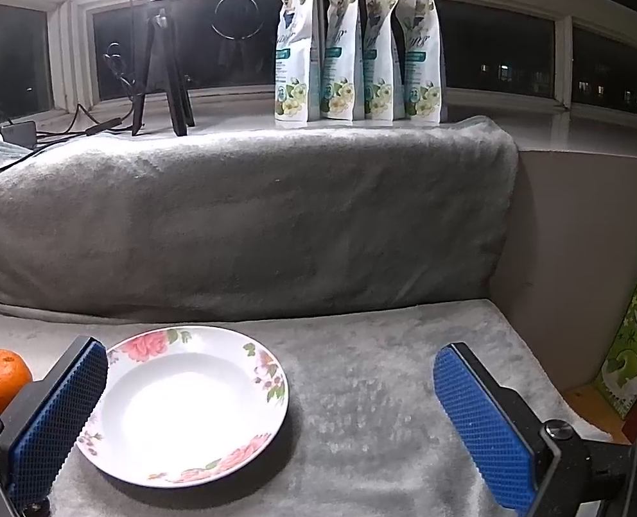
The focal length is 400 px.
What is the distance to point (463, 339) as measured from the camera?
0.390 metres

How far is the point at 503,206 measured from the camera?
0.406 meters

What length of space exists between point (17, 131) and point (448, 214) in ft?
1.830

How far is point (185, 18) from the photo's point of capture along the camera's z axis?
0.944m

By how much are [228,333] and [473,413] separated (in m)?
0.292

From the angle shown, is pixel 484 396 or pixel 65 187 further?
pixel 65 187

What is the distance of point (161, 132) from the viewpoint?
1.505ft

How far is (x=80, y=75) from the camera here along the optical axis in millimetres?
911

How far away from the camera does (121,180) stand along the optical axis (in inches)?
13.53

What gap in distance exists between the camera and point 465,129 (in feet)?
1.333

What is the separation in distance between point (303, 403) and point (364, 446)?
0.067 meters

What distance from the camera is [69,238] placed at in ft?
1.174

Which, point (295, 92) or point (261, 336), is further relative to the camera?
point (295, 92)

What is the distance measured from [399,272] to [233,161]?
21.2 cm

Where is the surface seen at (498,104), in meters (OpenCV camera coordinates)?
(0.600, -0.481, 1.123)

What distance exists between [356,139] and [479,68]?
100.0 centimetres

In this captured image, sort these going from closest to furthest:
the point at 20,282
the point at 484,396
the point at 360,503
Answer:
1. the point at 484,396
2. the point at 360,503
3. the point at 20,282

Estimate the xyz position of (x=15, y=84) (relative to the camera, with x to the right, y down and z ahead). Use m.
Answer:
(-0.795, -0.457, 0.747)

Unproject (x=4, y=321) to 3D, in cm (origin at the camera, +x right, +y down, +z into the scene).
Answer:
(-39.3, 8.9, 38.1)

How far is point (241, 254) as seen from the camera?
0.399 metres

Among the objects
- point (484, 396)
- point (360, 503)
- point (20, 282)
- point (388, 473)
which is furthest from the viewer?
point (20, 282)

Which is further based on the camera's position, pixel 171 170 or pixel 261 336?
pixel 261 336

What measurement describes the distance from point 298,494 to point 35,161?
1.342 ft
